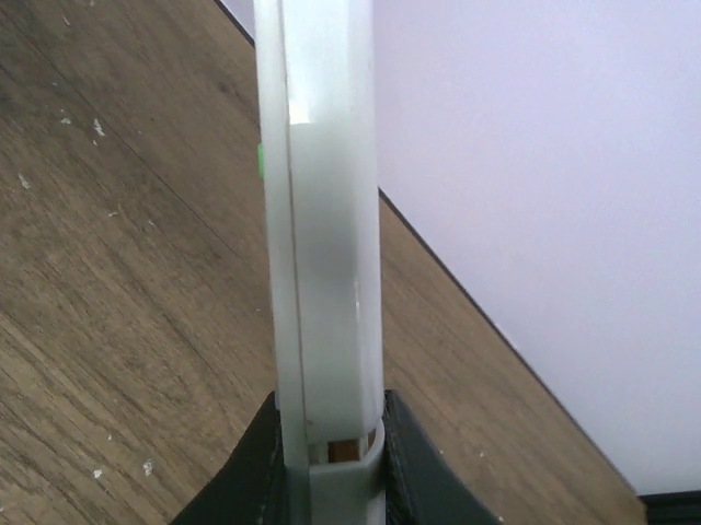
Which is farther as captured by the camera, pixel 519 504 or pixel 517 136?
pixel 517 136

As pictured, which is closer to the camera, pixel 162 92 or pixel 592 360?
pixel 162 92

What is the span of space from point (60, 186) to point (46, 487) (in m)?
0.172

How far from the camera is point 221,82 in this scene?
41.6 cm

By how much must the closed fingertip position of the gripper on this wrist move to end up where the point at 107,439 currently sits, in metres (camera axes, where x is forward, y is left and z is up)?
(0.125, 0.127, -0.058)

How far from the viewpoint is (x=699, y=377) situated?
19.30 inches

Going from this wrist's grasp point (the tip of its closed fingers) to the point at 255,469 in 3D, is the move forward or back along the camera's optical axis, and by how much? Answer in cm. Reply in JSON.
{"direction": "back", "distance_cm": 3.4}

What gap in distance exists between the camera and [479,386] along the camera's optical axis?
0.455 meters

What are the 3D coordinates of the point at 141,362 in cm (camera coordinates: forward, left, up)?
(24.8, 12.1, -5.9)

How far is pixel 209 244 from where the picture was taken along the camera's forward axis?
318 millimetres

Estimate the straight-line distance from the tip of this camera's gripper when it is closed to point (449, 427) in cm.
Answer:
33.4

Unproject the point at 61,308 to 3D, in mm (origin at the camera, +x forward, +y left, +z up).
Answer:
(234, 158, -26)

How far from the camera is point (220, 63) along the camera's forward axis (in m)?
0.429

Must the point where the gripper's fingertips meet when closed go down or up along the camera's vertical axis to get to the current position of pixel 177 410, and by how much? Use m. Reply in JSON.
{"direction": "down", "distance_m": 0.053}

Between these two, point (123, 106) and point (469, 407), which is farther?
point (469, 407)

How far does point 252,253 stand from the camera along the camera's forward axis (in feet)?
1.118

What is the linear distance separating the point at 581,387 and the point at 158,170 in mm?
563

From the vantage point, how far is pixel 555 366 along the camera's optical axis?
1.843 ft

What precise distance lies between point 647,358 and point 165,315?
534 millimetres

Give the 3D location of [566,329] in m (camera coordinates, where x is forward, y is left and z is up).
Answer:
(0.531, -0.273, -0.084)

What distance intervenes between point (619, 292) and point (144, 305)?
0.486 m

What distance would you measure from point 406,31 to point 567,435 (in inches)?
20.21

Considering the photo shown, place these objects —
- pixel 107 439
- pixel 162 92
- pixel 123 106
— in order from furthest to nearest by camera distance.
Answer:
pixel 162 92, pixel 123 106, pixel 107 439

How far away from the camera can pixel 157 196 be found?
308mm

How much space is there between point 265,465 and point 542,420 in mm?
530

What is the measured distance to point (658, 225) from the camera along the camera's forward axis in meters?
0.433

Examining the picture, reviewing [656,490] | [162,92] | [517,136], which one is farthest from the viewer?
[656,490]
